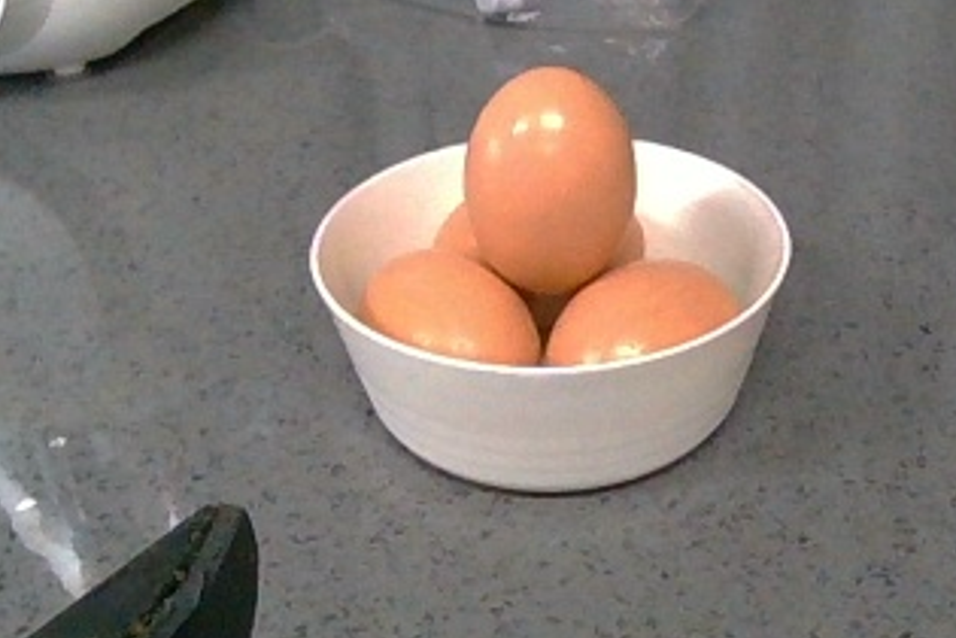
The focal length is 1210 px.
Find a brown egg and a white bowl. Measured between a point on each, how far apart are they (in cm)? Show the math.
Brown egg: at (432, 299), depth ≈ 28.9 cm
White bowl: at (547, 429), depth ≈ 27.3 cm
Difference across the image ≈ 4.1 cm
Depth difference = 28.9 − 27.3 = 1.6 cm
Distance = √(difference across the image² + depth difference²) = √(4.1² + 1.6²) = 4.4 cm
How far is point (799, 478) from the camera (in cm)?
30.1
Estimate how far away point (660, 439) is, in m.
0.288
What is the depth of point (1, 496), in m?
0.293
